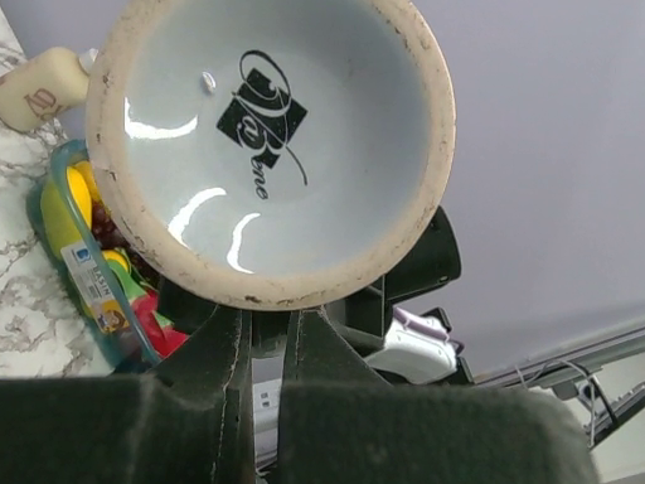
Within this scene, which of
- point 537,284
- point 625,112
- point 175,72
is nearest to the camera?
point 175,72

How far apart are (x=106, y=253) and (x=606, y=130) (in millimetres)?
752

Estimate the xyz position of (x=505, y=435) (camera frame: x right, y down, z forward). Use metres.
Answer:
(0.012, 0.012, 0.032)

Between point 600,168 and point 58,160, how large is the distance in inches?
30.62

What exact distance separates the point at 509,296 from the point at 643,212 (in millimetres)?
239

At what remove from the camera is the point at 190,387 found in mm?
71

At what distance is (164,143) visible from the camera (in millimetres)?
89

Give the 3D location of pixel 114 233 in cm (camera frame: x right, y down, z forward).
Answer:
(-29.9, -1.2, 69.3)

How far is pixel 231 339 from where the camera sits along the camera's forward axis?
0.094m

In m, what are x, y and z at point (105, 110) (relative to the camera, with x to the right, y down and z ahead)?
(-0.037, -0.023, 0.082)

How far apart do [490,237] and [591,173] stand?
0.586ft

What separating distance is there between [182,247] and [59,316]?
2.013 ft

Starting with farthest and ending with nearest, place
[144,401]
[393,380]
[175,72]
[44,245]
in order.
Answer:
1. [44,245]
2. [393,380]
3. [175,72]
4. [144,401]

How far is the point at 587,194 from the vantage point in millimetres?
783

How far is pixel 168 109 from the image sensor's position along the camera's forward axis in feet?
0.292

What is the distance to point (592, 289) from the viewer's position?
82.1 centimetres

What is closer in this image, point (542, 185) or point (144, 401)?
point (144, 401)

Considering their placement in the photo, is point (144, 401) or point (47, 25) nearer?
point (144, 401)

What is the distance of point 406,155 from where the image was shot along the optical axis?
9.4cm

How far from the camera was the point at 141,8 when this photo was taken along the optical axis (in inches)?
3.15

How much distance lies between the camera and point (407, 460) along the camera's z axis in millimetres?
31

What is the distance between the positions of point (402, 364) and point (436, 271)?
0.201 meters
